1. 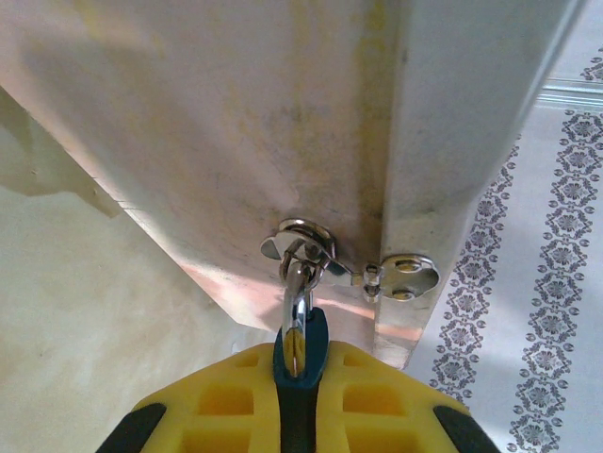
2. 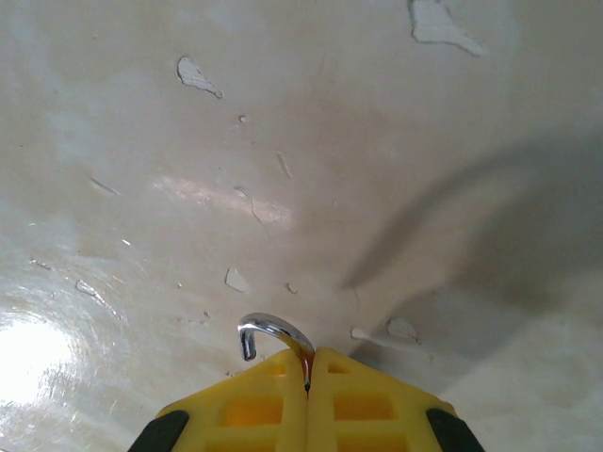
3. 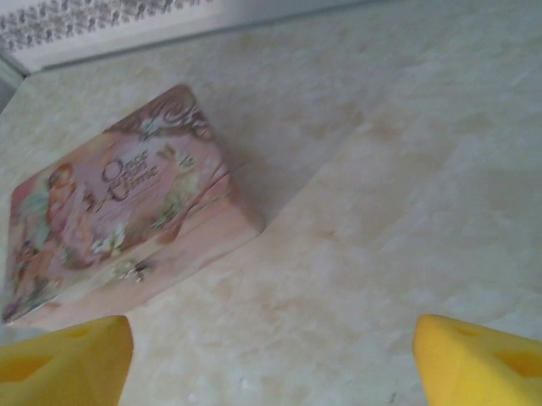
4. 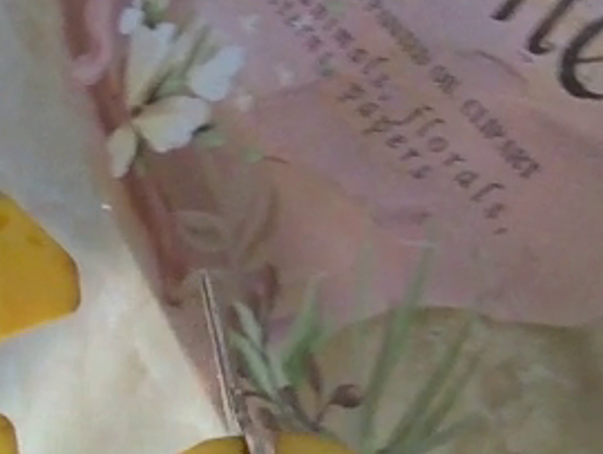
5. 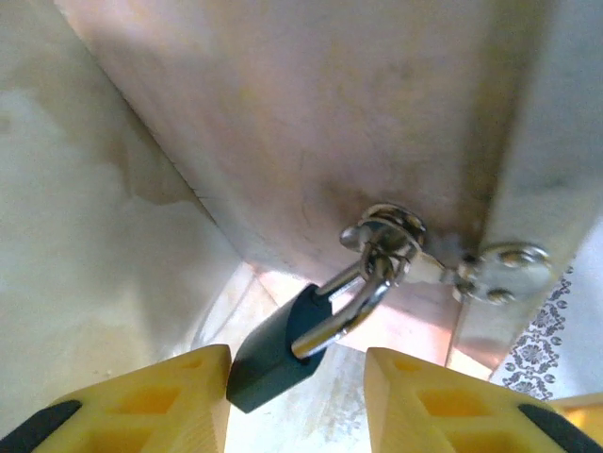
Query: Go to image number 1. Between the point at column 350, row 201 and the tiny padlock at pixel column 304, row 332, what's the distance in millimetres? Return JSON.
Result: {"answer_mm": 28}
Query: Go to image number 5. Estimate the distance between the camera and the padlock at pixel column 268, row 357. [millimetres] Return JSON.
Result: {"answer_mm": 82}
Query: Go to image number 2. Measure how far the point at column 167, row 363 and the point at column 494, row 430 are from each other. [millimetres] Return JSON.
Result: {"answer_mm": 106}
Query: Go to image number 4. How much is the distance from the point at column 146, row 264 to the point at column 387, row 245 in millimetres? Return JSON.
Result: {"answer_mm": 49}
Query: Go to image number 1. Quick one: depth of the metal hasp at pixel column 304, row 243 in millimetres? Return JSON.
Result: {"answer_mm": 71}
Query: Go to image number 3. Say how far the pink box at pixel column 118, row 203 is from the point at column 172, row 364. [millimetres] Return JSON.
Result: {"answer_mm": 161}
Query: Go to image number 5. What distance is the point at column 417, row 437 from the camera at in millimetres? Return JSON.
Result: {"answer_mm": 57}
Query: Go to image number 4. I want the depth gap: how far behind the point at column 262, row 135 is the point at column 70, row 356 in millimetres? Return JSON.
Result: {"answer_mm": 164}
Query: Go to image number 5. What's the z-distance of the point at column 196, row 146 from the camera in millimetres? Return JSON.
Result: {"answer_mm": 80}
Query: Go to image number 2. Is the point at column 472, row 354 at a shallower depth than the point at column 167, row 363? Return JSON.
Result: {"answer": true}
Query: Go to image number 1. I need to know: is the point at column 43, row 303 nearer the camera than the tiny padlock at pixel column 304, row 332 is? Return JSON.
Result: {"answer": false}
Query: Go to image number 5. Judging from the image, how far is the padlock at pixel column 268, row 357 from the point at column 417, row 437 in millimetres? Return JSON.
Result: {"answer_mm": 36}
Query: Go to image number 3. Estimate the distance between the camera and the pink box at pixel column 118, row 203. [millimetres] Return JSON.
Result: {"answer_mm": 317}
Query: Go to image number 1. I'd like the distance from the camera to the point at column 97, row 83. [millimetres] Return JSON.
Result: {"answer_mm": 55}
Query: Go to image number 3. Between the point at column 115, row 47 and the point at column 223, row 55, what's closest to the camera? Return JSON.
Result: {"answer": "point at column 223, row 55"}
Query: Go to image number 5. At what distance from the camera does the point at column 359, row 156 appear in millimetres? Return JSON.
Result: {"answer_mm": 61}
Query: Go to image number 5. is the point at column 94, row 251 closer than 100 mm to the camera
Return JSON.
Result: {"answer": true}
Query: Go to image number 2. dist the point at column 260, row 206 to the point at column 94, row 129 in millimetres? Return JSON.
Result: {"answer_mm": 48}
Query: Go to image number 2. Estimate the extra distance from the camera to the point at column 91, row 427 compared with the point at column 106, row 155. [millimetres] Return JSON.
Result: {"answer_mm": 58}
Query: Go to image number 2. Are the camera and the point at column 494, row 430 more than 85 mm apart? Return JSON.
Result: {"answer": true}
